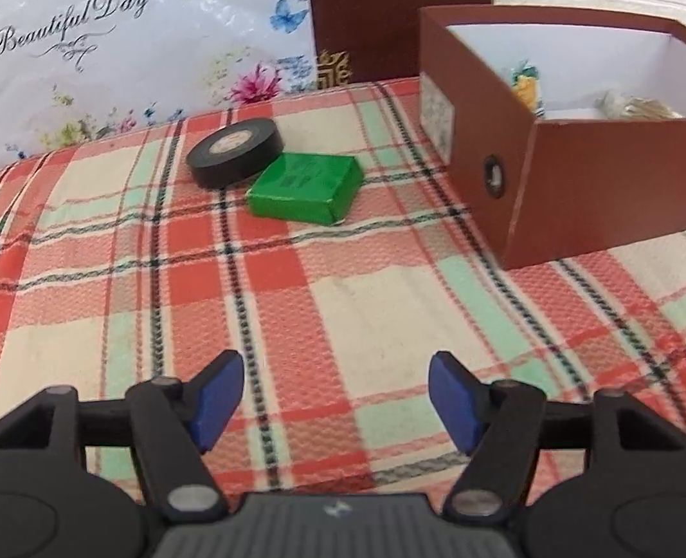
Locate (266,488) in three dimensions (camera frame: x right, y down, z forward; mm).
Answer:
(-30, 85, 179)

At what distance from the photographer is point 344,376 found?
0.719ft

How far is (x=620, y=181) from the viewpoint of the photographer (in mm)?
226

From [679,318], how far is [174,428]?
10.51 inches

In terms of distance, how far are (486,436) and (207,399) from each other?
0.192ft

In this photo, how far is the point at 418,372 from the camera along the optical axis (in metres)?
0.218

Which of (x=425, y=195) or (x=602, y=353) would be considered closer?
(x=602, y=353)

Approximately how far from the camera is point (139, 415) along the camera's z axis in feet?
0.273

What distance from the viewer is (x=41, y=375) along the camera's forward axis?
0.219 metres

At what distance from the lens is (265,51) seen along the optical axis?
1.349ft

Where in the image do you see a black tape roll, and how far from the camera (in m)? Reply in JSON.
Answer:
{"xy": [234, 150], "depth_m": 0.315}

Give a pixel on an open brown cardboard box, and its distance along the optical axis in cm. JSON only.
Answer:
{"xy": [648, 183], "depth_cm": 23.1}

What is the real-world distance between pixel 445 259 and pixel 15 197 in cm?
34.7

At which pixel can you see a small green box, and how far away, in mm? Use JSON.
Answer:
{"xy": [305, 187], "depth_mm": 294}

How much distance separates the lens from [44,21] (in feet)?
1.074

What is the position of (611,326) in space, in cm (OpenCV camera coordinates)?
(14.4, 2.7, 22.9)

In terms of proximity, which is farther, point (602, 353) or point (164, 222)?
point (164, 222)

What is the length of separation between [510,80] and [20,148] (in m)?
0.478

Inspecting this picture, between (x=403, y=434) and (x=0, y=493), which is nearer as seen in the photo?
(x=0, y=493)

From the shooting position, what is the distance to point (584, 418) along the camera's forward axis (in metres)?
0.089
